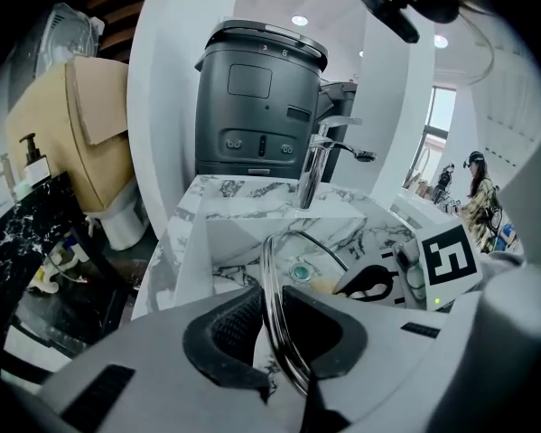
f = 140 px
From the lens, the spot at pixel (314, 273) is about 31.0cm away.
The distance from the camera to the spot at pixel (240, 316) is 7.3cm.
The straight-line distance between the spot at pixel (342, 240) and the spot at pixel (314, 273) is 12.7cm.
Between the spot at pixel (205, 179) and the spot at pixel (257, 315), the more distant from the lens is the spot at pixel (205, 179).
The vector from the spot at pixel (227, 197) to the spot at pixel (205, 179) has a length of 5.9cm.
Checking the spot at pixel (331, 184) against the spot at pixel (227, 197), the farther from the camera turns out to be the spot at pixel (331, 184).
